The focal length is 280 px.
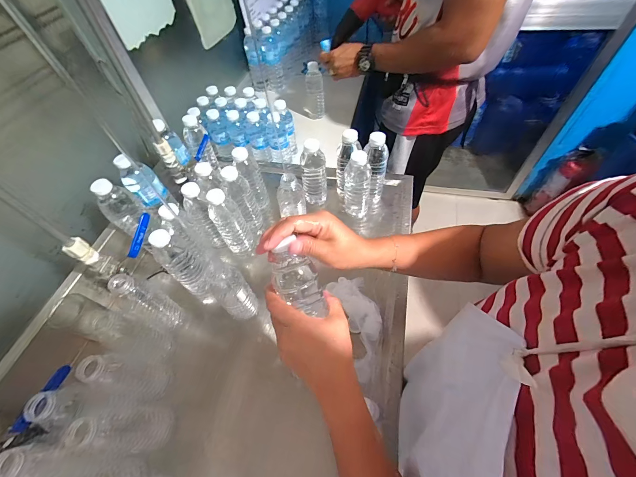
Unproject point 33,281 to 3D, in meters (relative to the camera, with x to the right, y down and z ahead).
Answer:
(-0.541, 0.082, 0.526)

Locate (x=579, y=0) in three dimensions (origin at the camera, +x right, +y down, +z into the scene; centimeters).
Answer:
(92.5, -84.4, 97.9)

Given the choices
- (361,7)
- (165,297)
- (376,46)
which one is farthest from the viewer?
(361,7)

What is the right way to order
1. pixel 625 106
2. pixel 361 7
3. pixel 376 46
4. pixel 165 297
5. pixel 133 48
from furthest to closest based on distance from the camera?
pixel 625 106
pixel 361 7
pixel 376 46
pixel 133 48
pixel 165 297

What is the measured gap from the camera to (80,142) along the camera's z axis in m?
0.74

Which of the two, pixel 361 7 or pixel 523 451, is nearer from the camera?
pixel 523 451

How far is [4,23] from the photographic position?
59.3 centimetres

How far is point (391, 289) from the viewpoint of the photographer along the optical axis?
1.803 feet

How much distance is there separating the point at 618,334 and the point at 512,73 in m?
2.03

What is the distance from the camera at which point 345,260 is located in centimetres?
32.4

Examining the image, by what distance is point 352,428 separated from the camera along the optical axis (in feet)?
0.88

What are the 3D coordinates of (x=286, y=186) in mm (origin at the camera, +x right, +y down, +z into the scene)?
(-61, -99, 528)

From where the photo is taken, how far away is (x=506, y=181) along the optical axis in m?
1.93

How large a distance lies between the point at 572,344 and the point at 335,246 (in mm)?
212

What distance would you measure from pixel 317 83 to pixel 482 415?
95.5 centimetres

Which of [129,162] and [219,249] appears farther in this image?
[219,249]

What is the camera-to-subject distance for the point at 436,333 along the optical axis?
129.6 centimetres

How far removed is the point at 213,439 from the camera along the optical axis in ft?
1.47

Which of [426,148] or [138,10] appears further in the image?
[426,148]

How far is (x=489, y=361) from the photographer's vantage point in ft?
0.82

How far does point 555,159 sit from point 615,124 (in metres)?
0.25

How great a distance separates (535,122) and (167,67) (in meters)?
2.23

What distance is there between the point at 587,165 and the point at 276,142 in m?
1.53
